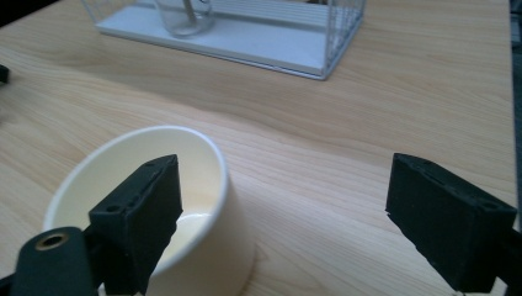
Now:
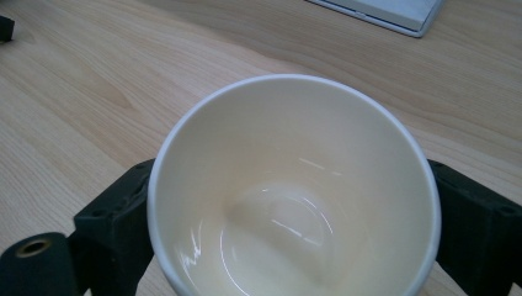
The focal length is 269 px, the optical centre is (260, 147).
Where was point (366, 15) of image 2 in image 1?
[281, 68]
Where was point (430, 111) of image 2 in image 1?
[329, 136]
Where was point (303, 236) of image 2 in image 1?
hidden
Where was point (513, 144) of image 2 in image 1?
[393, 154]
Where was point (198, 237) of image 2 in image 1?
hidden
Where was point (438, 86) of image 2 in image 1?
[337, 116]
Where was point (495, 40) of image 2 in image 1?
[382, 75]
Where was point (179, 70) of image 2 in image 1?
[131, 130]
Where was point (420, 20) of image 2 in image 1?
[319, 67]
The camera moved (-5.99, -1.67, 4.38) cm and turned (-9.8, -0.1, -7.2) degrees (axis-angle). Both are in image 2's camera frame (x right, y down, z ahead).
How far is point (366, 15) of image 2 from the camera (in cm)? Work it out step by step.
In image 1: (281, 68)
Lens distortion: small
Corrected for the turn = (281, 68) rotated by (9.8, 0.1, 7.2) degrees = (296, 19)
Shift in x = 296 - 366 = -70 px
Pixels from centre = 296 - 260 = 36 px
Depth = (focal length · move right - pixels from centre · move ahead) / shift = (269 · (-5.99) - 36 · 4.38) / (-70) = (-1611.31 - 157.68) / (-70) = -1768.99 / (-70) = 25.3 cm
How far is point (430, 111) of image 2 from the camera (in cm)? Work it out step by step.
In image 1: (329, 136)
Lens distortion: small
Corrected for the turn = (329, 136) rotated by (9.8, 0.1, 7.2) degrees = (335, 98)
Shift in x = 335 - 430 = -95 px
Pixels from centre = 335 - 260 = 75 px
Depth = (focal length · move right - pixels from centre · move ahead) / shift = (269 · (-5.99) - 75 · 4.38) / (-95) = (-1611.31 - 328.5) / (-95) = -1939.81 / (-95) = 20.4 cm
